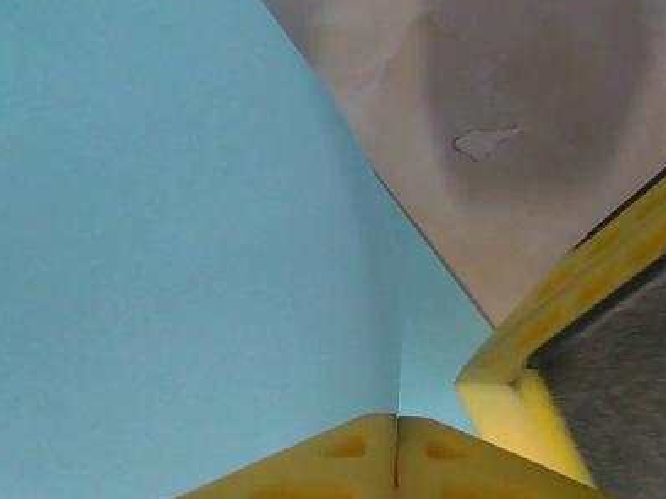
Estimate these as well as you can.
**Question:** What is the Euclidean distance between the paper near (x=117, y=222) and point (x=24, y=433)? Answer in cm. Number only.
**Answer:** 4.3

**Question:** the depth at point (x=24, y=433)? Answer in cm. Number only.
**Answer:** 13.2

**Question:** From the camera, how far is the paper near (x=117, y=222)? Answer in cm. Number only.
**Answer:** 13.4

